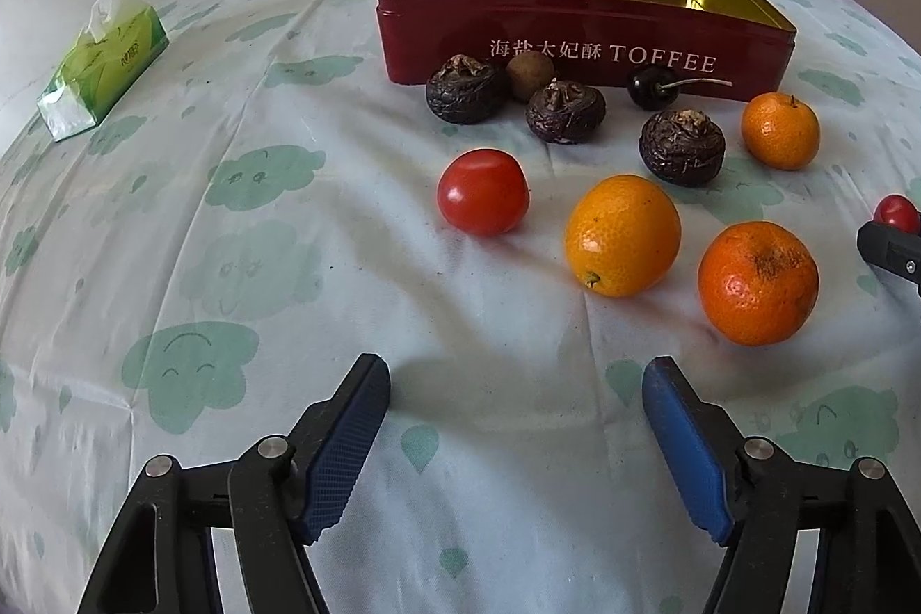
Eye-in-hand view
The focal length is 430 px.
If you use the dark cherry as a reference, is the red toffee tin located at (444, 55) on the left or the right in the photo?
left
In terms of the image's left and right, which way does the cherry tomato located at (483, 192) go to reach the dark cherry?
right
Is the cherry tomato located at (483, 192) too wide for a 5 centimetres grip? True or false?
False
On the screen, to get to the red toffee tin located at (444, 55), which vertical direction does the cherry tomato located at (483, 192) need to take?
up
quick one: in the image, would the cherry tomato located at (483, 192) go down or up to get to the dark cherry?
up
